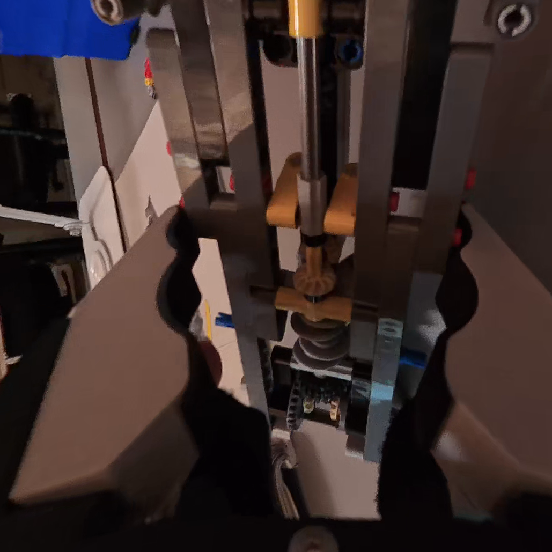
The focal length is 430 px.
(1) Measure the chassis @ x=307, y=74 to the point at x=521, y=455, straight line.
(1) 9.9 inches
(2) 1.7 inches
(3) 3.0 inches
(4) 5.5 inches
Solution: 3
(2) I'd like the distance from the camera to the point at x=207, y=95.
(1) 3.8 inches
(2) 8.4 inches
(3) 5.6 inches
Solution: 1
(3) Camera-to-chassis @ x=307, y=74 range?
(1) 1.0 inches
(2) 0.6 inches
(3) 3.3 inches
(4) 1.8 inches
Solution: 3
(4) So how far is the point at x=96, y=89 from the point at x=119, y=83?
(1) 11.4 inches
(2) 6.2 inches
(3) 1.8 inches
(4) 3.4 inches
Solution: 4
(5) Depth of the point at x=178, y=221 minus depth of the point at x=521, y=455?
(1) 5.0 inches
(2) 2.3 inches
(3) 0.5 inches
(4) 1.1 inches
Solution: 2
